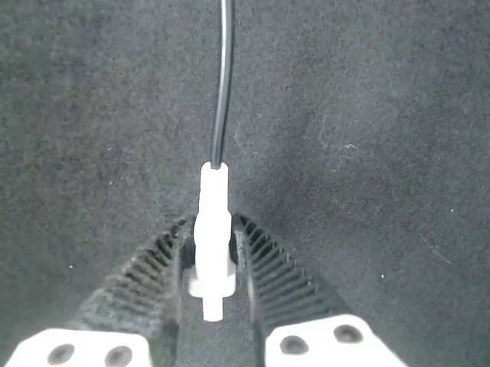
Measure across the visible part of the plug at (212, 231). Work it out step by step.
Actual size ≈ 5.5 cm
Endpoints: (212, 167), (212, 321)
Apparent size = 321 - 167 = 154 px
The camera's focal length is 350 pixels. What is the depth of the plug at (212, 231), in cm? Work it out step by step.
Distance from the camera = focal length · actual size / apparent size = 350 · 5.5 / 154 = 12.5 cm
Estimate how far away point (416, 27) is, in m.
0.142
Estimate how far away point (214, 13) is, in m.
0.141
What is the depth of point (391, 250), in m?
0.154
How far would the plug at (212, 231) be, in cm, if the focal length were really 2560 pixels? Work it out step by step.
Distance from the camera = focal length · actual size / apparent size = 2560 · 5.5 / 154 = 91.4 cm
